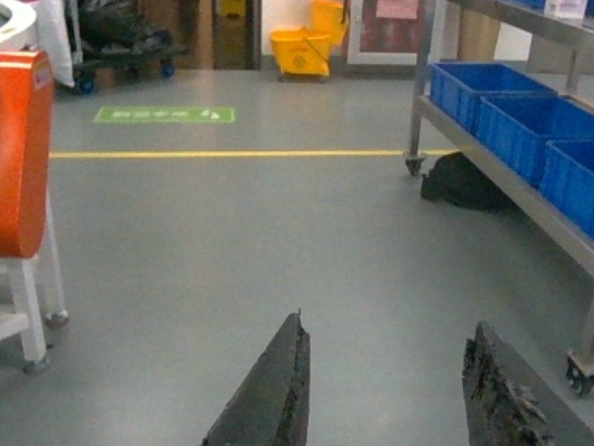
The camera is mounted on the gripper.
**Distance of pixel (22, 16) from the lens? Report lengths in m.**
1.64m

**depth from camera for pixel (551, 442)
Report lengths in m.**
0.07m

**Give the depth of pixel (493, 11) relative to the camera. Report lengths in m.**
1.99m

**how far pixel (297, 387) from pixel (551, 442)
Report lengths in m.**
0.04m

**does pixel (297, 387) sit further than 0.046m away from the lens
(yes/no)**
Yes

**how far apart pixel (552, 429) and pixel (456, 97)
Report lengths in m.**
2.46m

